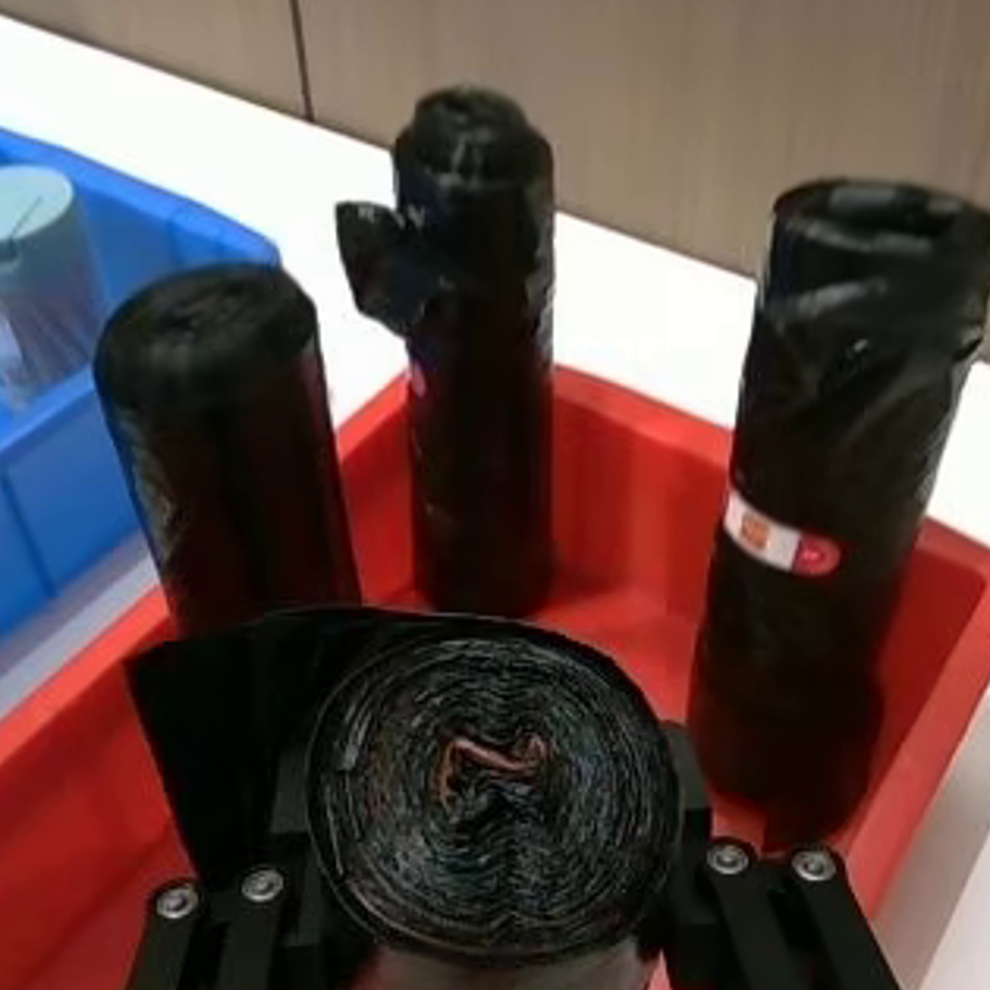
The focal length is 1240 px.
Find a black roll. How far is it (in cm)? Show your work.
Position in the image: (209, 381)
Edge pixels: (124, 464), (331, 424)
Size in the image = √((331 - 124)² + (464 - 424)²) = 211 px
Real size ≈ 4.0 cm
Depth = focal length · real size / size in the image = 1240 · 4.0 / 211 = 23.5 cm
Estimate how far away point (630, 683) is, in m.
0.153
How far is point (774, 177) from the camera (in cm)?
48.1
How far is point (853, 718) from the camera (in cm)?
30.4
